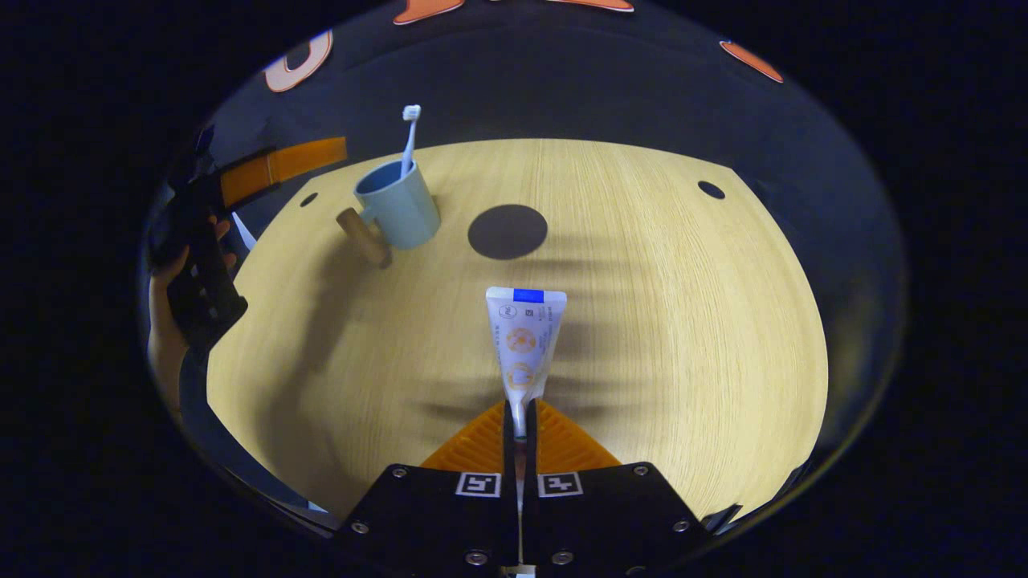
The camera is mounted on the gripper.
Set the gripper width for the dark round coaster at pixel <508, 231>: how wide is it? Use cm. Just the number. 10
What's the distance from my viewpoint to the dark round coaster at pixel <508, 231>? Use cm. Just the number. 30
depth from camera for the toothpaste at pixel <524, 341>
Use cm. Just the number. 14
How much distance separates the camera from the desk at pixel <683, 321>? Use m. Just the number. 0.22
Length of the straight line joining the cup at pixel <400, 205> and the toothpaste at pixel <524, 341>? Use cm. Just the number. 22
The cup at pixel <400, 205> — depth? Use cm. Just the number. 25
